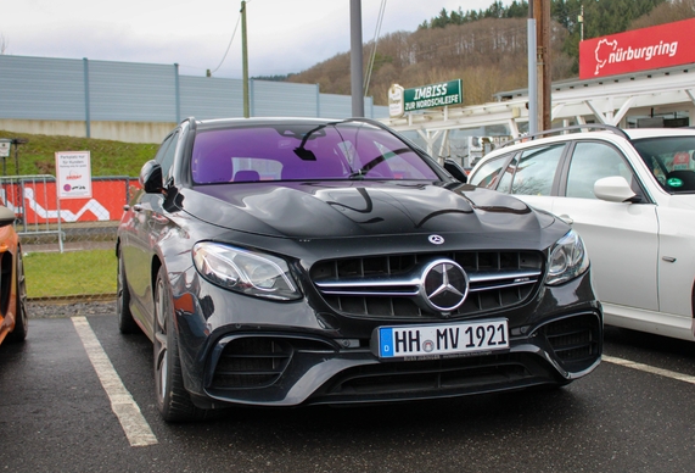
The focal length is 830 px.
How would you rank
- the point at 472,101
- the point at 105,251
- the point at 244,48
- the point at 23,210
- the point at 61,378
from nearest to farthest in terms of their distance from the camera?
the point at 61,378 < the point at 105,251 < the point at 23,210 < the point at 244,48 < the point at 472,101

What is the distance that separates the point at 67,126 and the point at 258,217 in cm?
5069

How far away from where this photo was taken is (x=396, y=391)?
3.42m

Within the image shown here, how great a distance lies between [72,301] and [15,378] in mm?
3660

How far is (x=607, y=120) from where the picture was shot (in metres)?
23.9

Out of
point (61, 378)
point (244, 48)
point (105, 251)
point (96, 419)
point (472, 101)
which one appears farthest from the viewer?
point (472, 101)

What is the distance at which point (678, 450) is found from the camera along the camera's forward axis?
347cm

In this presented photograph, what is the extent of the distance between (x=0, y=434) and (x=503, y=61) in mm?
72067

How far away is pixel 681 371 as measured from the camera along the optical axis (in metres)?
5.02

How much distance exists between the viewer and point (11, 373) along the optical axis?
5292 millimetres

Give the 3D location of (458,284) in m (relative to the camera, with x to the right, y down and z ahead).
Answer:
(0.46, 0.20, 3.44)

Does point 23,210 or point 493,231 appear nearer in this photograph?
point 493,231

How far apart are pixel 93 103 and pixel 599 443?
52.4 metres

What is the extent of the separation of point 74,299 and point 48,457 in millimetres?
5506

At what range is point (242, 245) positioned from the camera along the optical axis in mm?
3463

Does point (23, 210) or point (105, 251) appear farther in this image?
point (23, 210)

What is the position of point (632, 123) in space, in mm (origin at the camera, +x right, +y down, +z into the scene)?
(9736, -3850, 28368)

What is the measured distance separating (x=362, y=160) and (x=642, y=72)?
1943cm

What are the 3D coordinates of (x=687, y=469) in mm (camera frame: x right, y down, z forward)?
(1319, 905, 3227)

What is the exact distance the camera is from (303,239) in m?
3.45

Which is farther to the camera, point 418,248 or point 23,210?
point 23,210

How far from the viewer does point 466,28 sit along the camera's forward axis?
78.3 meters

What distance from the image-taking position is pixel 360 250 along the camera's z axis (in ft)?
11.1
